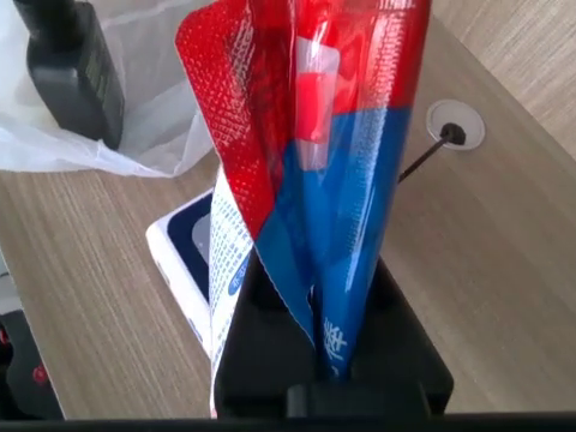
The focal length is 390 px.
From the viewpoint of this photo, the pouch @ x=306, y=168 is 6.6 centimetres away.
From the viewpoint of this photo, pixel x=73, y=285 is 27.5 centimetres away.
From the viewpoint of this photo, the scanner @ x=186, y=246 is 23.9 centimetres away.
